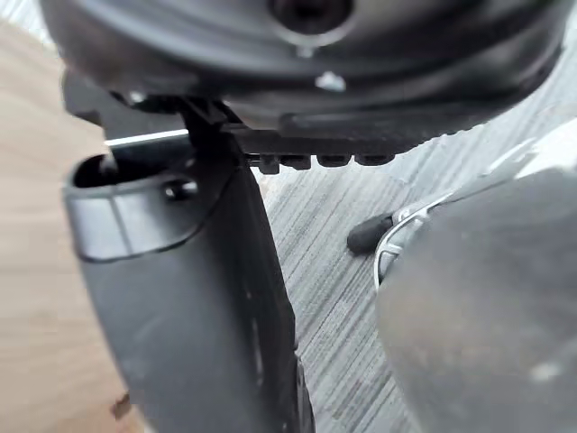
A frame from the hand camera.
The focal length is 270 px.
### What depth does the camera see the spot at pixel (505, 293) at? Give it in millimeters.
Approximately 104 mm.

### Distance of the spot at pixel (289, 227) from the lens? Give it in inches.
It's roughly 25.2 in from the lens.

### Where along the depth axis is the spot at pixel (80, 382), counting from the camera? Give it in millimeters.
The camera is 365 mm from the spot at pixel (80, 382).

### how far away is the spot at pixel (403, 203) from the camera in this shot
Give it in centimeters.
56.8 cm, roughly.

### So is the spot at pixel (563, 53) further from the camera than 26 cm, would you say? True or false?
true

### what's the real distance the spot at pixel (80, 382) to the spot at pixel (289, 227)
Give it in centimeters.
I'd say 44.5 cm.

